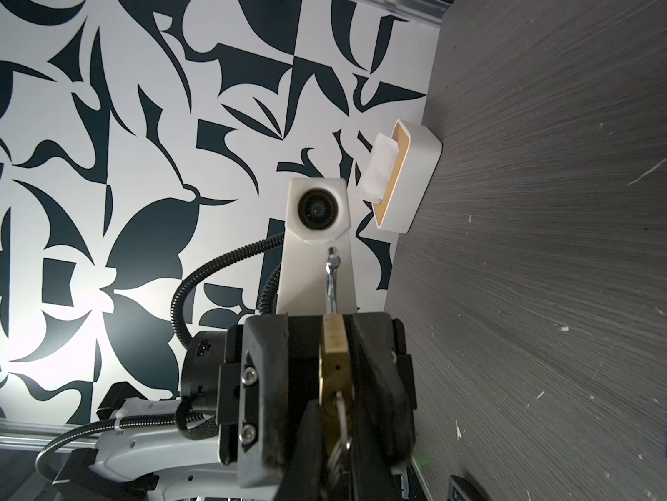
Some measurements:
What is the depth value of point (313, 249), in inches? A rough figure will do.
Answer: 6 in
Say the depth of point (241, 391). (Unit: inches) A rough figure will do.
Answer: 5 in
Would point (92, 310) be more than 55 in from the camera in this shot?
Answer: nope
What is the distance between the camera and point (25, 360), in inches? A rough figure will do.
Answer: 24 in
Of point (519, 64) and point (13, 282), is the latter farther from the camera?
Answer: yep
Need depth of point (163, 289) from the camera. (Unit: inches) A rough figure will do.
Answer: 25 in
